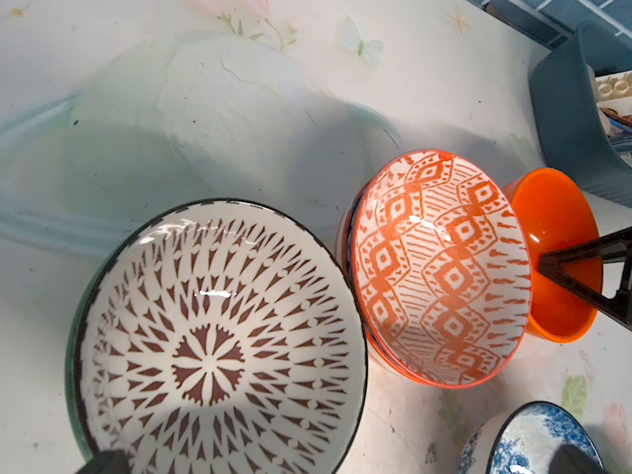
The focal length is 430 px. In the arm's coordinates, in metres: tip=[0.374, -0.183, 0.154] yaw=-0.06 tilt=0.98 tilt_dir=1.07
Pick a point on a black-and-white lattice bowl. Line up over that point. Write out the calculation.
Black-and-white lattice bowl: pixel (220, 363)
Where the gripper would land: (192, 426)
Error right in the picture ≈ 0.012 m
Error up in the picture ≈ 0.024 m
Picture right, in the arm's axes = (cos(yaw), sin(yaw)) = (cos(-0.06), sin(-0.06)) = (0.998, -0.060)
Picture up, in the arm's axes = (-sin(yaw), cos(yaw)) = (0.060, 0.998)
Move = error right · picture right + error up · picture up = 0.012 · (0.998, -0.060) + 0.024 · (0.060, 0.998) = (0.013, 0.023) m
New position = tip + move = (0.374, -0.183) + (0.013, 0.023) = (0.387, -0.160) m
Distance to move = √(0.013² + 0.023²) = 0.026 m
Lined up to begin with (within 0.02 m)? 0.026 ≥ 0.02, so no
